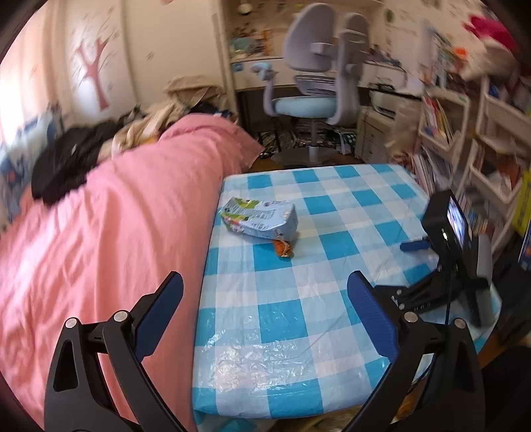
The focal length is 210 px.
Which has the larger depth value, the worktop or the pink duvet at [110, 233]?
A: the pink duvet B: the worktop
A: the pink duvet
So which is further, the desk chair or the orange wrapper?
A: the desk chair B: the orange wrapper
A: the desk chair
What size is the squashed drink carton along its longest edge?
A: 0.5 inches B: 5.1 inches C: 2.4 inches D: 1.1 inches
B: 5.1 inches
